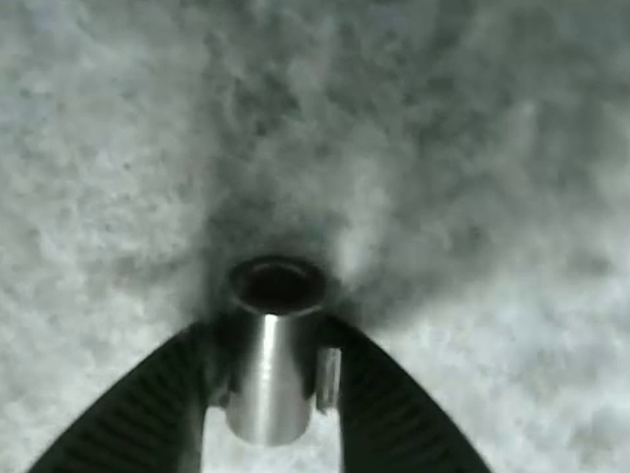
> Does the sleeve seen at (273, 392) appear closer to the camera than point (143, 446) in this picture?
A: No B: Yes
A
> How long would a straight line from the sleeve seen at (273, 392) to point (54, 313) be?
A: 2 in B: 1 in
A
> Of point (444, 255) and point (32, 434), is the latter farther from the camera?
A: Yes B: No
A
